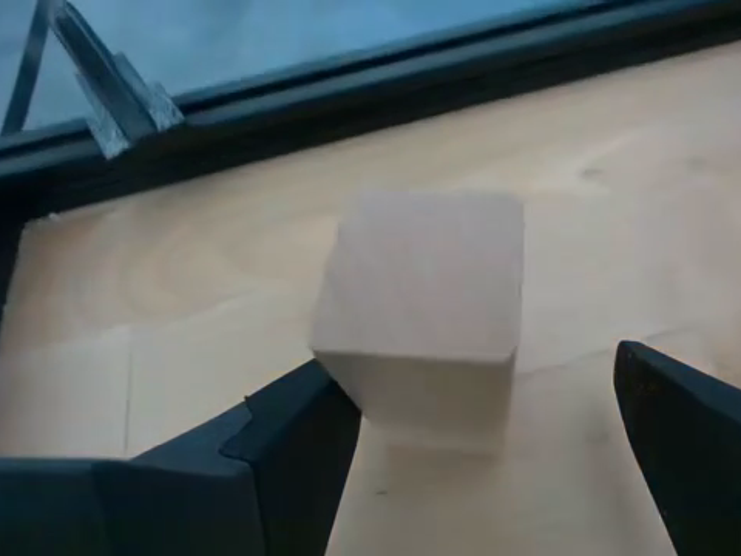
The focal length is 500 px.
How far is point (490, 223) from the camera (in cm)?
7.9
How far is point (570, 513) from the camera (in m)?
0.116
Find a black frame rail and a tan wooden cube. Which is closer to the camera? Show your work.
Black frame rail: pixel (408, 77), depth ≈ 16.5 cm
Tan wooden cube: pixel (423, 315), depth ≈ 7.2 cm
Depths: 7.2 < 16.5
Closer to the camera: tan wooden cube
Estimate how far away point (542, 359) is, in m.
0.134
